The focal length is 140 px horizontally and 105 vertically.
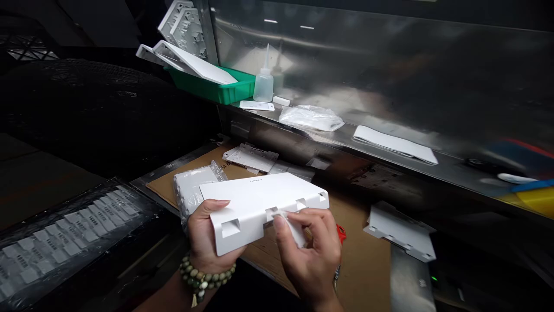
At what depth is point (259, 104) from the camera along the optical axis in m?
0.449

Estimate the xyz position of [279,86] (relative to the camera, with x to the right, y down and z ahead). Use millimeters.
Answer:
(16, -333, 482)

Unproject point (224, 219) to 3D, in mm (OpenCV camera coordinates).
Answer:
(-66, 107, 177)

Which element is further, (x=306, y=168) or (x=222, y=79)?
(x=306, y=168)

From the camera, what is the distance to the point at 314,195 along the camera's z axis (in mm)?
270

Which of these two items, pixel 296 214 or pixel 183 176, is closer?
pixel 296 214

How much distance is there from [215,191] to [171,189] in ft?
1.521

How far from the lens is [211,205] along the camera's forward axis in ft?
0.590

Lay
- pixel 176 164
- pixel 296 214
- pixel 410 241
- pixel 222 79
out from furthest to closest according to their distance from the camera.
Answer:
pixel 176 164, pixel 410 241, pixel 222 79, pixel 296 214

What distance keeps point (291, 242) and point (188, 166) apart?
26.53 inches

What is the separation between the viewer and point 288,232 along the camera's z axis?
0.556 ft

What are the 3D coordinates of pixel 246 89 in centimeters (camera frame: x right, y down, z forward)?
(-9.3, -29.7, 44.8)

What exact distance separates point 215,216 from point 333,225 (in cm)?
15.4

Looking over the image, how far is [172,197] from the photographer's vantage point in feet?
1.800

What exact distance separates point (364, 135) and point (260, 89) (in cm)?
37.3

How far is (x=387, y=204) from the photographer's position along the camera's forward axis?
61.5 centimetres

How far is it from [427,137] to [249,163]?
0.626 metres

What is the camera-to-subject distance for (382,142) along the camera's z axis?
370mm

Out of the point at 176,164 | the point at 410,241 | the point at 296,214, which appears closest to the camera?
the point at 296,214

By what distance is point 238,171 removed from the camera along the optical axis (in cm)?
67.2

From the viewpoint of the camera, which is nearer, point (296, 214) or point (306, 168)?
point (296, 214)

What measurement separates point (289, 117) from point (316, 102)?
0.440 ft

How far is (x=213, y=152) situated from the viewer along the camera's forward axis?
2.464 ft
